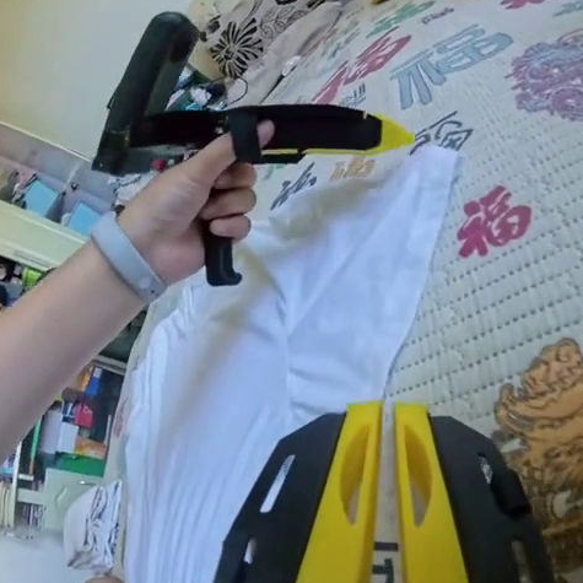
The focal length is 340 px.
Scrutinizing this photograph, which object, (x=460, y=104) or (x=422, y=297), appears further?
(x=460, y=104)

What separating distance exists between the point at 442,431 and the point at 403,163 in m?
0.209

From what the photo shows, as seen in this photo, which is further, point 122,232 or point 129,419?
point 129,419

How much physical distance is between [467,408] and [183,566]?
1.006 feet

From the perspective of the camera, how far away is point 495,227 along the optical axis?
15.2cm

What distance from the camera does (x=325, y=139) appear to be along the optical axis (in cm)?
20.9

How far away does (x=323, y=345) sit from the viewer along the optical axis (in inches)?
8.40

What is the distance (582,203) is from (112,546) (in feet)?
2.461

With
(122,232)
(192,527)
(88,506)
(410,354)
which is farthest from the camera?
(88,506)

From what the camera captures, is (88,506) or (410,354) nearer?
(410,354)

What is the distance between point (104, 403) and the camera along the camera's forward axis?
2011 mm

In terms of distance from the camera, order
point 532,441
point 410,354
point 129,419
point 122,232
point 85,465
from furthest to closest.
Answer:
point 85,465
point 129,419
point 122,232
point 410,354
point 532,441

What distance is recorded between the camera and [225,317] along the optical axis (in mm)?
375

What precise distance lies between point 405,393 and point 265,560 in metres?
0.109

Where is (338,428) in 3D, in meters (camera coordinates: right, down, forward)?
(0.013, 0.040, 0.096)

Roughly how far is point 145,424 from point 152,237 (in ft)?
1.310

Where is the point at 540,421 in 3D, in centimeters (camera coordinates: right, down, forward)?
(8.6, 4.1, 9.2)

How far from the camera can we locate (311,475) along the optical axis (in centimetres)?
7.9

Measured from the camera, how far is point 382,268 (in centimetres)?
20.3

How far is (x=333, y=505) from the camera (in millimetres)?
68

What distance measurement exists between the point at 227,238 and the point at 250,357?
9.7 centimetres

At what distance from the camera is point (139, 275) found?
225 millimetres

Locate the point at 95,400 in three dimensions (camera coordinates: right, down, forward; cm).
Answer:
(-126.0, 56.5, 197.7)
